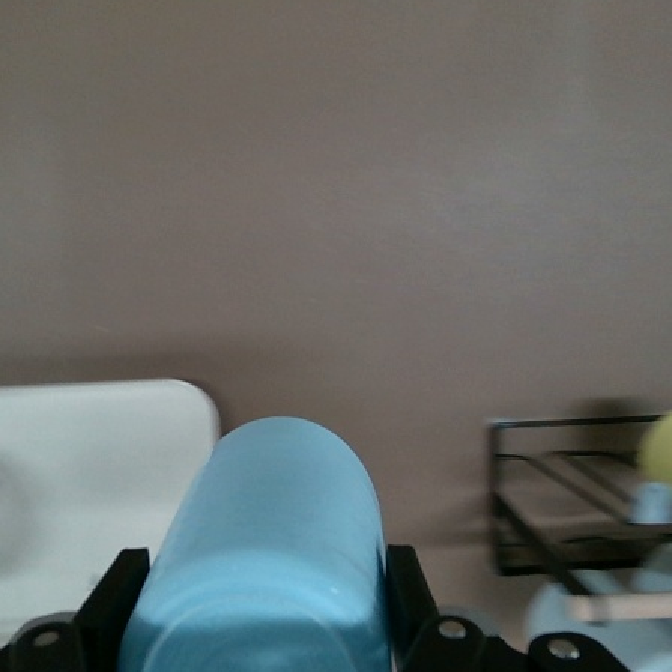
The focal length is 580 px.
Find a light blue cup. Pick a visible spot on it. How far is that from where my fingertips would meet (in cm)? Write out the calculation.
Where the fingertips would meet: pixel (268, 571), depth ≈ 16.4 cm
Light blue cup: pixel (262, 600), depth ≈ 11.8 cm
Ahead = object depth − fingertip depth = 11.8 − 16.4 = -4.6 cm
Right of the fingertips ≈ 0.2 cm
Down from the fingertips ≈ -1.1 cm
Distance = √(ahead² + right² + down²) = √((-4.6)² + 0.2² + (-1.1)²) = 4.7 cm
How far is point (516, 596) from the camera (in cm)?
50.2
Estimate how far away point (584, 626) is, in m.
0.38
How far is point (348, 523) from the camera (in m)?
0.15
